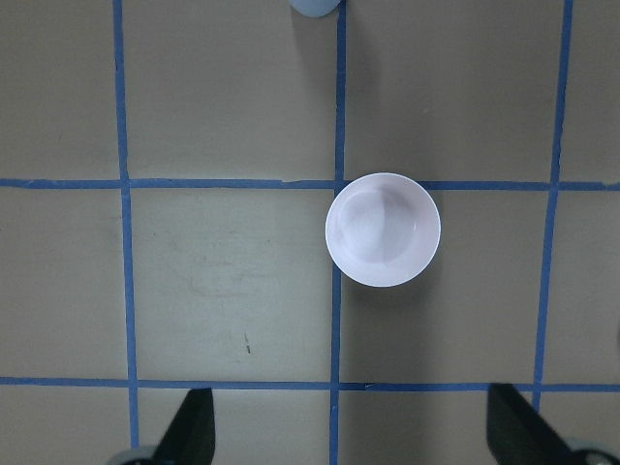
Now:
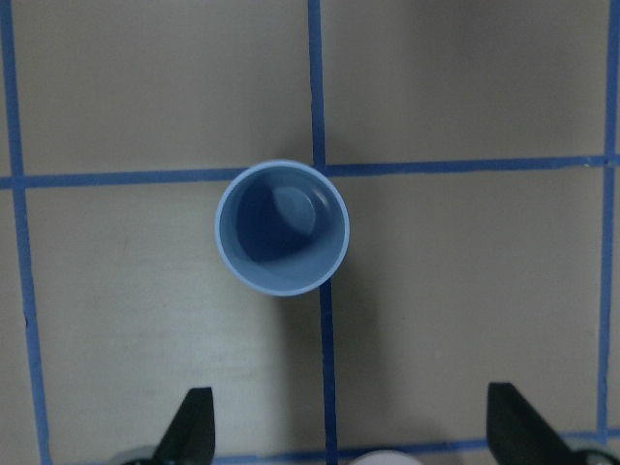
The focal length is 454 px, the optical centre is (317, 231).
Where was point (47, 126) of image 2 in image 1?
out of view
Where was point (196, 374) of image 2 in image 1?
[233, 70]
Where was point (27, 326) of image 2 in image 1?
[114, 23]
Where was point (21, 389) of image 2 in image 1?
[105, 72]
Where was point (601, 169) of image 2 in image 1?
out of view
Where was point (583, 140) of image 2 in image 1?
out of view
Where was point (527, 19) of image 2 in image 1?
out of view
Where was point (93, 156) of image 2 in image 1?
out of view
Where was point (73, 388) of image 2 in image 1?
[143, 74]
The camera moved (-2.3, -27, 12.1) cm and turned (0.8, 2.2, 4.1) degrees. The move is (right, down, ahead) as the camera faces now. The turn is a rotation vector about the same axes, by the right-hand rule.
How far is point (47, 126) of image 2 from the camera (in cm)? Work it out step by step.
Same point in image 1: out of view, so can't triangulate
Depth by eye ≈ 33.9 cm
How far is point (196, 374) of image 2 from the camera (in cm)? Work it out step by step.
Same point in image 1: (233, 70)
Lens distortion: small
Corrected for the turn = (233, 70) rotated by (-0.8, -2.2, -4.1) degrees = (204, 83)
Parallax in y = 83 - 374 = -291 px
Pixels from centre = 83 - 231 = -148 px
Depth = (focal length · move down - pixels from centre · move ahead) / parallax = (454 · (-27) - (-148) · 12.1) / (-291) = (-12258 - (-1790.8)) / (-291) = -10467.2 / (-291) = 36.0 cm
